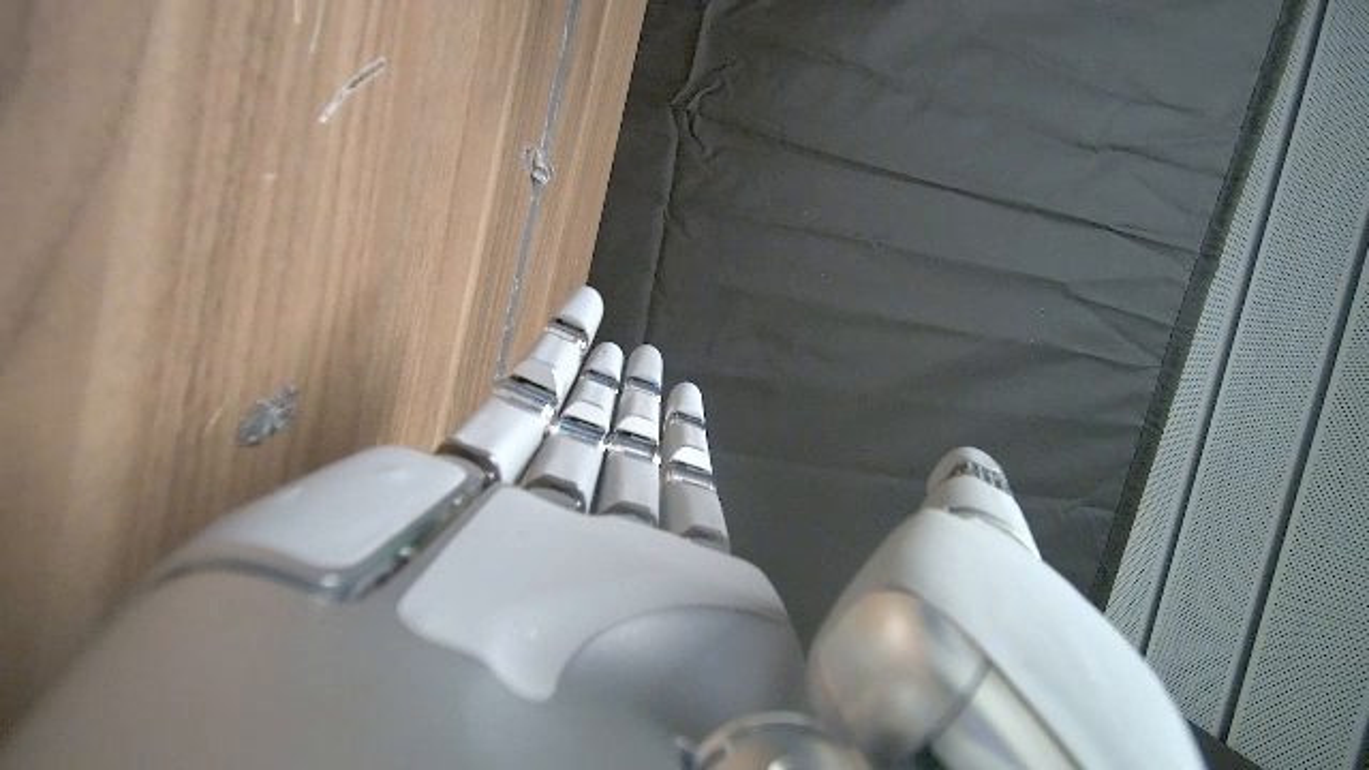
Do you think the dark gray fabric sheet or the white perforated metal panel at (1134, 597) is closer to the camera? The dark gray fabric sheet, by the look of it.
